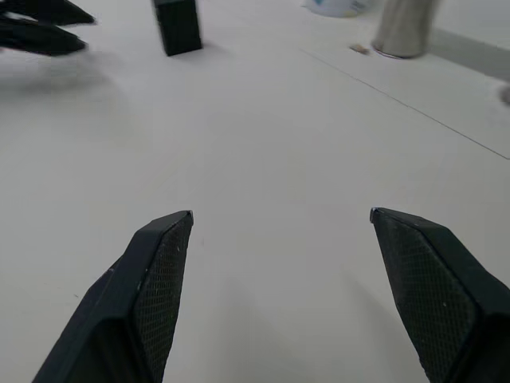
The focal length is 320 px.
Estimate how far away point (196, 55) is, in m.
0.357
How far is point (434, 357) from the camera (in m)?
0.068
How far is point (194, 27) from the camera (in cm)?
34.2
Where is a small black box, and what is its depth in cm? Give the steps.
Pixel: (178, 17)
Edge pixels: (159, 28), (198, 21)
Span in the image = √((198 − 159)² + (28 − 21)²) = 40 px
True span ≈ 4.2 cm
Depth = focal length × true span / span in the image = 320 × 4.2 / 40 = 33.6 cm
